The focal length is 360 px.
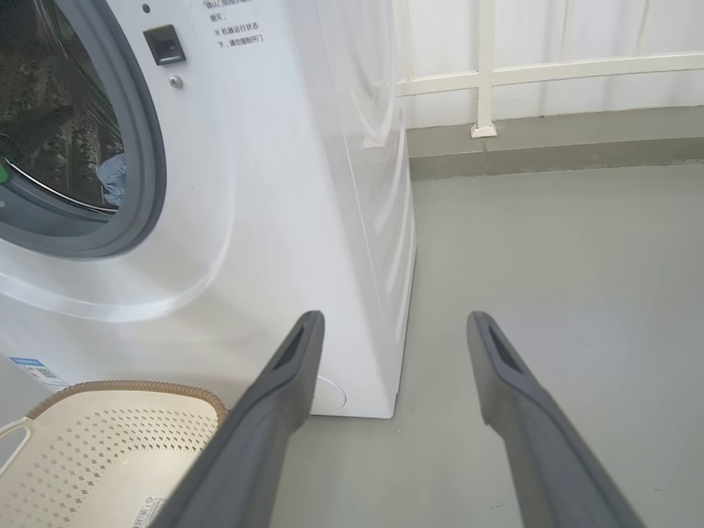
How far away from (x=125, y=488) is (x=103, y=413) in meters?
0.103

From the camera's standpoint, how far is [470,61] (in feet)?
2.725

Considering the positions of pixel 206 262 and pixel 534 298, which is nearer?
pixel 206 262

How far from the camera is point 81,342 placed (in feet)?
1.482

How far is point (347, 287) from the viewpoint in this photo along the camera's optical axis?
0.298 meters

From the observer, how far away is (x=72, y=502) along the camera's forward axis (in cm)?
45.2

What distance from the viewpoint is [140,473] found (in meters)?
0.485

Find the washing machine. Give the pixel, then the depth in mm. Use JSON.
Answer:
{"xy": [267, 183], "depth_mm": 251}

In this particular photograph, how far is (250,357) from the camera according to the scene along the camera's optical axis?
40.4 cm

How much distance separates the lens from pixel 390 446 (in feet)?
1.419

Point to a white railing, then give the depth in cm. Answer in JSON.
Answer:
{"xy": [575, 67], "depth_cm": 76.9}

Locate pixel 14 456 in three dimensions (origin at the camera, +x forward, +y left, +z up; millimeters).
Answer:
(407, 376, -214)

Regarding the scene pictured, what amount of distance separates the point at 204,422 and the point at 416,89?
0.825 m

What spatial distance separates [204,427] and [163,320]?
150 millimetres

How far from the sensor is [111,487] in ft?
1.566

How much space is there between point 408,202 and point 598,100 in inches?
28.00

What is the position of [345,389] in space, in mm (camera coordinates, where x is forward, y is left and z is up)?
(408, 8, -141)

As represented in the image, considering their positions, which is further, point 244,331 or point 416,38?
point 416,38

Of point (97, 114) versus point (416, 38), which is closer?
point (97, 114)
